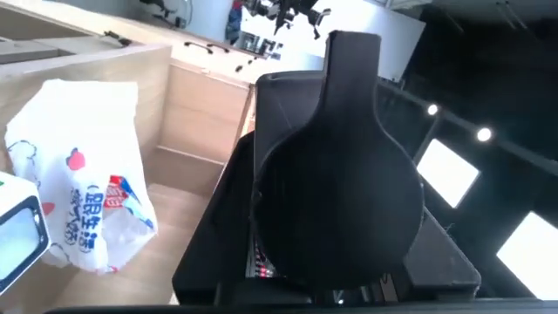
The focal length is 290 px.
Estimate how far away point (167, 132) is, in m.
0.936
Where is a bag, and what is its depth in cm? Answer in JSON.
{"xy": [72, 145], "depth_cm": 36.9}
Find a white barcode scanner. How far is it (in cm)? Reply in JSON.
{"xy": [23, 232], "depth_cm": 33.7}
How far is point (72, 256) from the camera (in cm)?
42.2
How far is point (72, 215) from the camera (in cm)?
39.7
